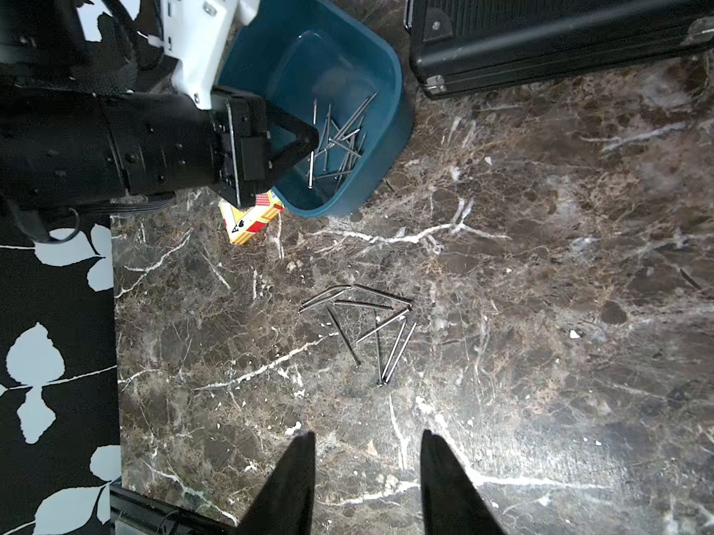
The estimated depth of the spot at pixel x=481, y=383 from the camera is 0.271 m.
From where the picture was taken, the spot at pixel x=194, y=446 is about 0.482 m away.
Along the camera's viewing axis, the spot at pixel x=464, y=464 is 0.275 m out.
